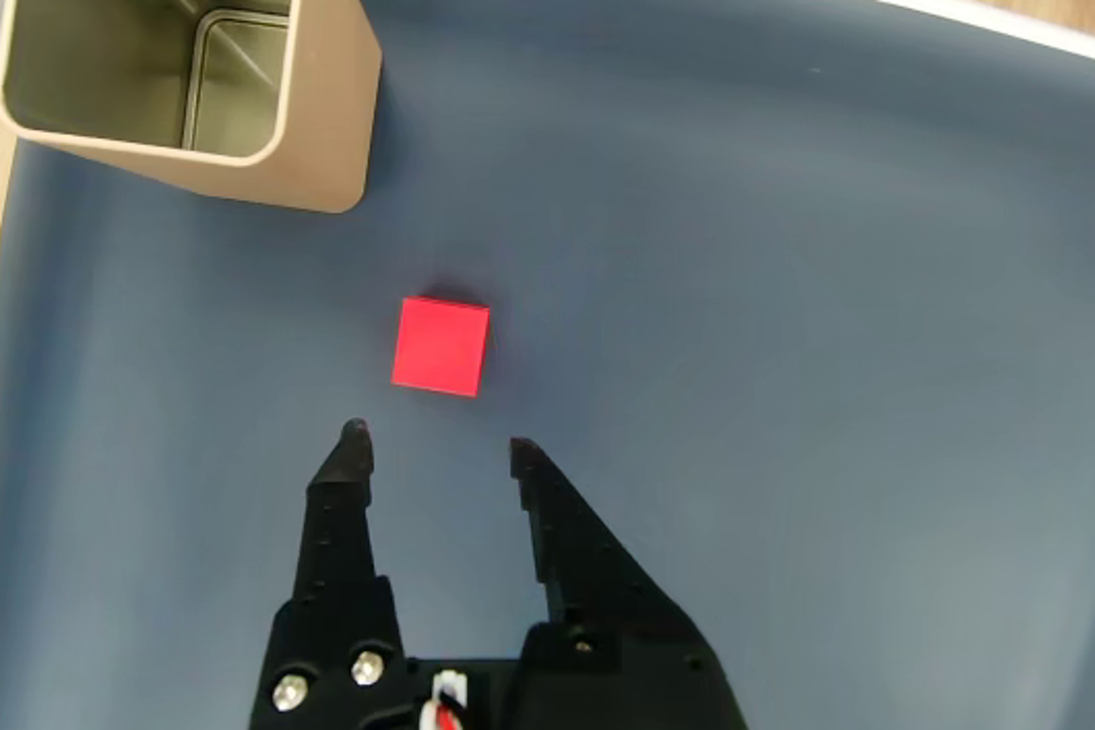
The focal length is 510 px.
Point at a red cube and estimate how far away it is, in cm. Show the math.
Pixel: (459, 325)
Opposite edges: (397, 339), (483, 352)
Apparent size = sqrt((483 - 397)^2 + (352 - 339)^2) = 87 px
Physical size ≈ 2.9 cm
Depth = focal length * physical size / apparent size = 510 * 2.9 / 87 = 17.0 cm
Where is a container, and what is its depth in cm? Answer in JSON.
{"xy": [189, 46], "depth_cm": 18.5}
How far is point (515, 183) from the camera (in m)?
0.198
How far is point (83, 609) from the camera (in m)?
0.214
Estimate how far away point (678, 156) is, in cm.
19.4
